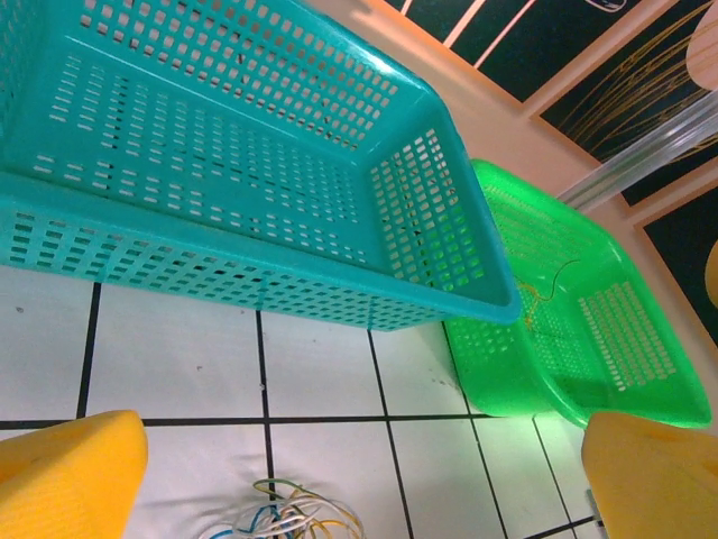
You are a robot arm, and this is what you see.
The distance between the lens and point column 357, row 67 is 39cm.
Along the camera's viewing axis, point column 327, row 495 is 27cm out.
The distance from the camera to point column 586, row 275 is 63cm.
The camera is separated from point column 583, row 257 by 61cm.
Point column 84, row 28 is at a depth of 31cm.
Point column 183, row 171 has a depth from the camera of 32cm.
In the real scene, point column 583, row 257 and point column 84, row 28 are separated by 61cm, point to point.
